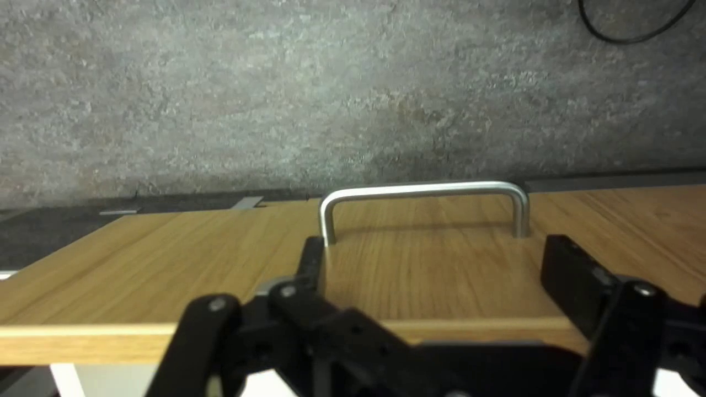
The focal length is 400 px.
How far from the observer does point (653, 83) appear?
34.08 inches

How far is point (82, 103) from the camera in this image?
1.045 meters

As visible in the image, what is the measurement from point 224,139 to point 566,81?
2.665 ft

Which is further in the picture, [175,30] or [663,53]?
[175,30]

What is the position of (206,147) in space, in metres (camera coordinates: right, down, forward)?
(-0.381, -0.133, 1.040)

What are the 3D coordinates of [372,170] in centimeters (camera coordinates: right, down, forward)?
(4.4, -7.2, 100.2)

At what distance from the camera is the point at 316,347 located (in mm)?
95

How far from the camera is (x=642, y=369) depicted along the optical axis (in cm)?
7.9

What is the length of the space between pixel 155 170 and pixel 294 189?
0.379 meters

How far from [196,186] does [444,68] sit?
694 millimetres

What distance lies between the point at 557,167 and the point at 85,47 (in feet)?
3.863

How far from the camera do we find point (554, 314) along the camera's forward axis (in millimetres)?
146

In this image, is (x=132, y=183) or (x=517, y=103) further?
(x=132, y=183)

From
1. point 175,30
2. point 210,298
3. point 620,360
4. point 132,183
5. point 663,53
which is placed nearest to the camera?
point 620,360

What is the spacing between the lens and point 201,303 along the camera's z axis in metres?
0.107

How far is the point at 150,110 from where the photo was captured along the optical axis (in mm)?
1029

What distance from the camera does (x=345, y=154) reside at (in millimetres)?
999

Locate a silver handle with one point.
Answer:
[424,189]
